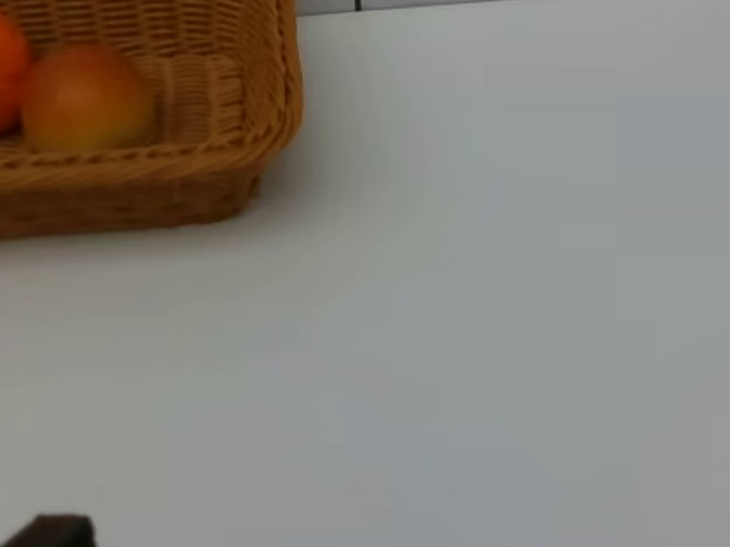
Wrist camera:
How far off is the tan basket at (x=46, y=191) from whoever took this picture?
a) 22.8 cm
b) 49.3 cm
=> b
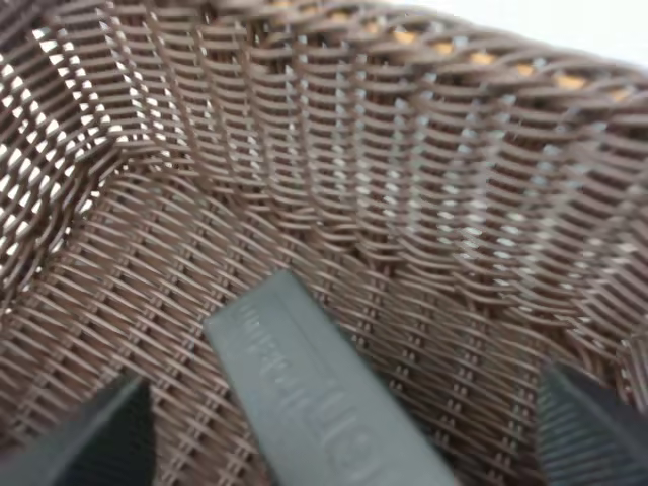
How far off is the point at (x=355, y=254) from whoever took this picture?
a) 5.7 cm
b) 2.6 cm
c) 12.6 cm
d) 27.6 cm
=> d
